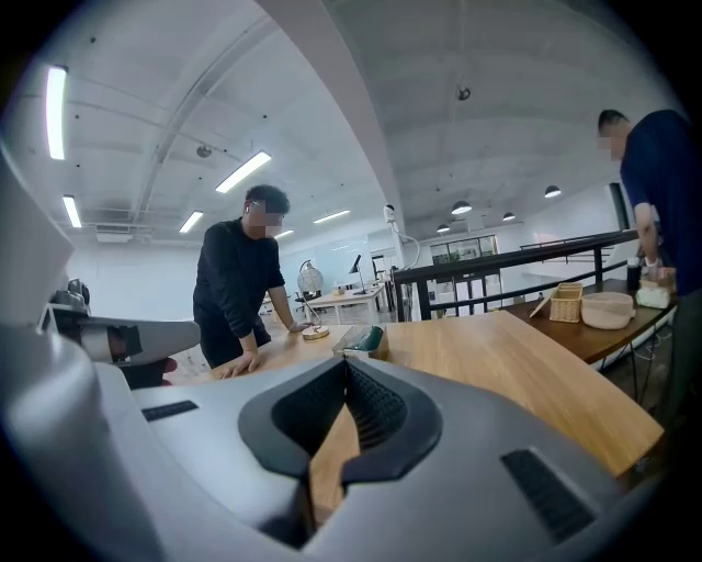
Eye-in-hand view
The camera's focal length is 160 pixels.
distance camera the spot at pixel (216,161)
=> 228.4 centimetres.
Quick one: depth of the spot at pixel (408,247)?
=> 596.8 centimetres.
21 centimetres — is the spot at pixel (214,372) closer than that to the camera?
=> No.
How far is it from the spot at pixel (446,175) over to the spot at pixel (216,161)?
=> 546.6 centimetres.
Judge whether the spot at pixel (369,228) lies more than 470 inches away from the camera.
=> No.
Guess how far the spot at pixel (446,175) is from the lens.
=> 375.5 centimetres.
